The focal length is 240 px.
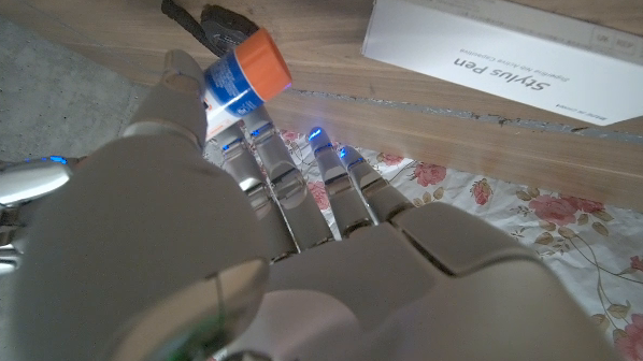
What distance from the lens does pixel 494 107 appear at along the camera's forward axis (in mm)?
239

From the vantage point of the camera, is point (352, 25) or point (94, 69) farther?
point (94, 69)

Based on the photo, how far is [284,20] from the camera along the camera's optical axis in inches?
8.31

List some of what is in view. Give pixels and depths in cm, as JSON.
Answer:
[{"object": "flat white box", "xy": [514, 42], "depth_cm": 14.2}]

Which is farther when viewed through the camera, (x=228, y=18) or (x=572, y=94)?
(x=228, y=18)

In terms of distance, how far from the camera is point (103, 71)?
2.084 feet

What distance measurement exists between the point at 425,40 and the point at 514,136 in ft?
0.651

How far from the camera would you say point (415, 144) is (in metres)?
0.422

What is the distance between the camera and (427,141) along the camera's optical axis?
1.273 ft

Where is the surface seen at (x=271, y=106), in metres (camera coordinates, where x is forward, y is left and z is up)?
(0.483, 0.102, 0.135)

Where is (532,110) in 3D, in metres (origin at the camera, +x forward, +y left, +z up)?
(0.224, -0.189, 0.058)

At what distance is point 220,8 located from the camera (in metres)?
0.220

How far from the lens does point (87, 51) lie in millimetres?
538

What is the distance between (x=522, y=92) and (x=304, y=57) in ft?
0.628

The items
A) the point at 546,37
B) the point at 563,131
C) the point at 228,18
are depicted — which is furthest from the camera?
the point at 563,131

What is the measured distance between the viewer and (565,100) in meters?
0.173

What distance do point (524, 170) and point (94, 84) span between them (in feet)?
3.177

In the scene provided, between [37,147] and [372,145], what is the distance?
80.0 centimetres
